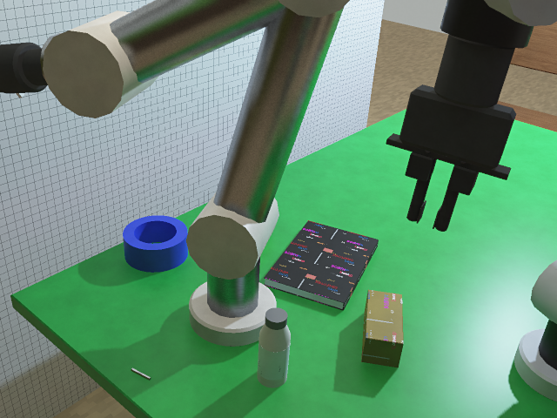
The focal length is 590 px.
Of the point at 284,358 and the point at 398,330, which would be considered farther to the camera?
the point at 398,330

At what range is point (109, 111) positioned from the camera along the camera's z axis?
2.329 feet

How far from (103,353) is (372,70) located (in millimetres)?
1506

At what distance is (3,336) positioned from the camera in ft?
4.235

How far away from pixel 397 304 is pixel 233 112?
2.756 feet

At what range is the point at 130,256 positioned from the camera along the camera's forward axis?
3.425ft

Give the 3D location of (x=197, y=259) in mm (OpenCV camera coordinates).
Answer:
(-114, 71, 837)

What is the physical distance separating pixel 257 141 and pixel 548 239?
0.764 m

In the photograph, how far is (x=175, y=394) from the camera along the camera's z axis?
2.662 feet

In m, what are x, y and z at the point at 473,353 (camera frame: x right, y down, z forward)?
(0.301, 0.223, 0.914)

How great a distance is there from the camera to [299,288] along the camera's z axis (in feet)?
3.284

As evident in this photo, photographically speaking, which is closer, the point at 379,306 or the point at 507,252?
the point at 379,306

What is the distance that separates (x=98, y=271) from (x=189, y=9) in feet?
1.792

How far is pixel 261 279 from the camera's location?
3.428ft

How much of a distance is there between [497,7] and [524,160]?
1182mm

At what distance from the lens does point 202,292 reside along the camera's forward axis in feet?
3.114

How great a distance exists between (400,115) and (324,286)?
0.922 meters

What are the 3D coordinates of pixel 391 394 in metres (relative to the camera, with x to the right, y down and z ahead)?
(0.159, 0.262, 0.832)

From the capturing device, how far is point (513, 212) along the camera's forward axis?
4.273 feet

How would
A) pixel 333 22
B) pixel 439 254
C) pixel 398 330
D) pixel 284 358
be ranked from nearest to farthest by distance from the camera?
pixel 333 22, pixel 284 358, pixel 398 330, pixel 439 254

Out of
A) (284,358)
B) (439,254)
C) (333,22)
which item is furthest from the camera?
(439,254)

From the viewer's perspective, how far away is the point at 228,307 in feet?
2.922

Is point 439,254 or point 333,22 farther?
point 439,254
